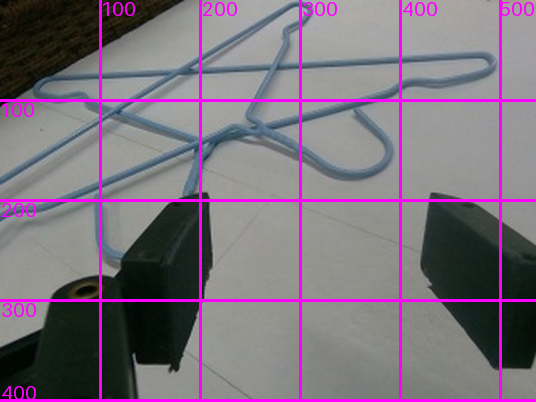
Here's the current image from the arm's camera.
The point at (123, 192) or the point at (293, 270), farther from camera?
the point at (123, 192)

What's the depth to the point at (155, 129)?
~27.4 centimeters

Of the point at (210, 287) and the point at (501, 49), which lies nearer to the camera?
the point at (210, 287)

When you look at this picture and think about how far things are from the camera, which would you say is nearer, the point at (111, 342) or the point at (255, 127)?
the point at (111, 342)

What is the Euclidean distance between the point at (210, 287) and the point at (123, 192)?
~9.7 centimeters

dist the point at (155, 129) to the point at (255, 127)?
~7.8 centimeters

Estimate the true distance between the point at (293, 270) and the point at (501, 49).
~24.7 centimeters

